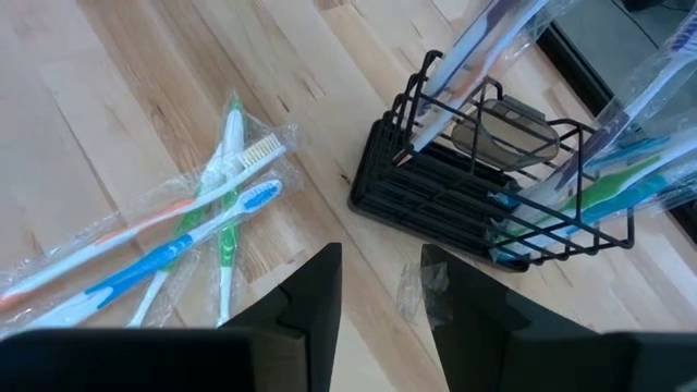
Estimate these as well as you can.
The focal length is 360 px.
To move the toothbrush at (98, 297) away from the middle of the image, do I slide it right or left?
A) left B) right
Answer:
A
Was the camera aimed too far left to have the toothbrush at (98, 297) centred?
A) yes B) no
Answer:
B
